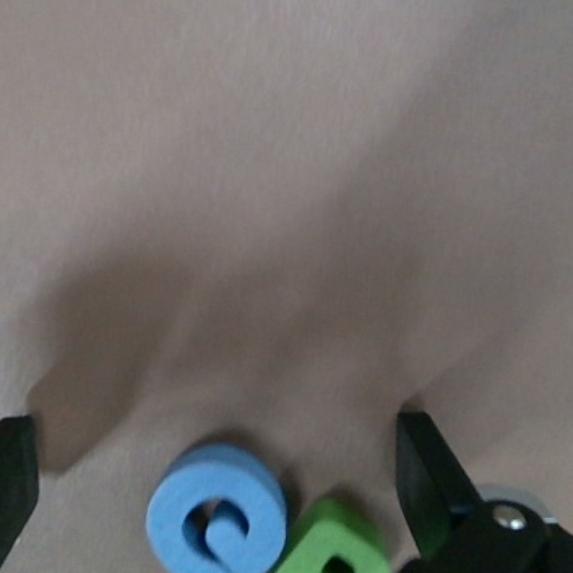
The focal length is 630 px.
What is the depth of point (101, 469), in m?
0.150
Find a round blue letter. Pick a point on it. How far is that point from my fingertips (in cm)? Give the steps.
Where the fingertips would meet: pixel (215, 427), depth ≈ 16.4 cm
Round blue letter: pixel (219, 521), depth ≈ 14.2 cm
Forward = object depth − fingertip depth = 14.2 − 16.4 = -2.2 cm
Right of the fingertips ≈ 0.2 cm
Down from the fingertips ≈ 1.4 cm
Straight-line distance = √(forward² + right² + down²) = √((-2.2)² + 0.2² + 1.4²) = 2.6 cm
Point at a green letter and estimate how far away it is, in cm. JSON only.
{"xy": [330, 551], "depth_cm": 14.4}
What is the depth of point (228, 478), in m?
0.140
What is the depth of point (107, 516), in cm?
15.2
